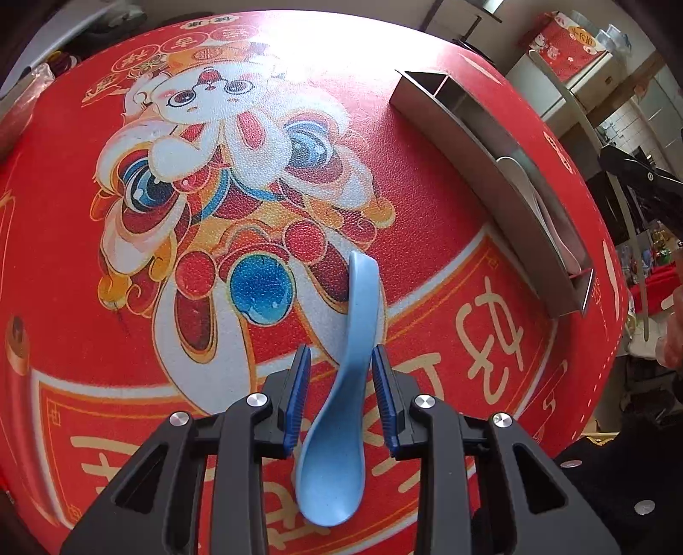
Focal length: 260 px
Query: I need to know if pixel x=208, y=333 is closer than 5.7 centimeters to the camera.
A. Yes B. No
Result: B
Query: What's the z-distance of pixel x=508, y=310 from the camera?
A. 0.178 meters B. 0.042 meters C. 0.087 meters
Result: A
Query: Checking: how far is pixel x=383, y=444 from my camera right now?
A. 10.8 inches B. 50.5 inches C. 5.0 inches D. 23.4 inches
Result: C
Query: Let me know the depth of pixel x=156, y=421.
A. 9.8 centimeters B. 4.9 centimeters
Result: A
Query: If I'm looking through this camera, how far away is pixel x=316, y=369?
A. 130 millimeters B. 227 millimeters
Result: A
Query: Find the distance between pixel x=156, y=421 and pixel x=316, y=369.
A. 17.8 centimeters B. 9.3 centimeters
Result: B
